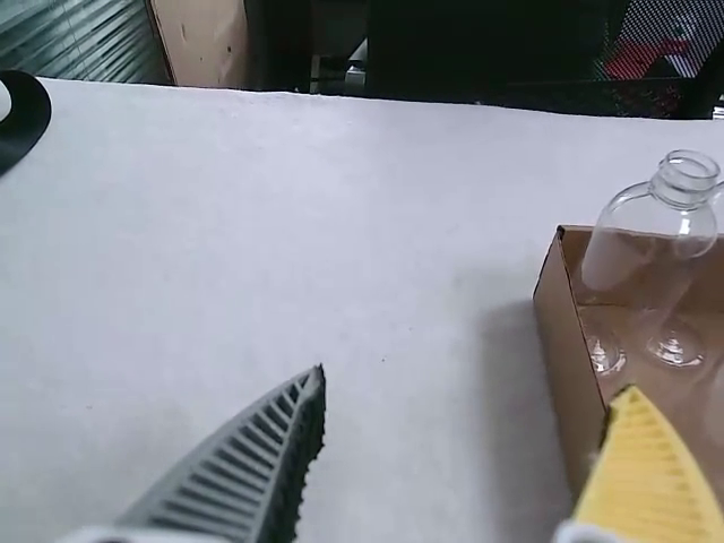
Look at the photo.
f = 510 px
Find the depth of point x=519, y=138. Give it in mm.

about 438 millimeters

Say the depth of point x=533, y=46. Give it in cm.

about 62.4 centimeters

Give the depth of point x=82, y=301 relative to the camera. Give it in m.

about 0.307 meters

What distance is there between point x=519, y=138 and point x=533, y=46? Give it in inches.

about 10.1 inches

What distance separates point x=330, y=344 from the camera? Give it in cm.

about 28.8 centimeters

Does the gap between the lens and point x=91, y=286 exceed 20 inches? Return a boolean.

false

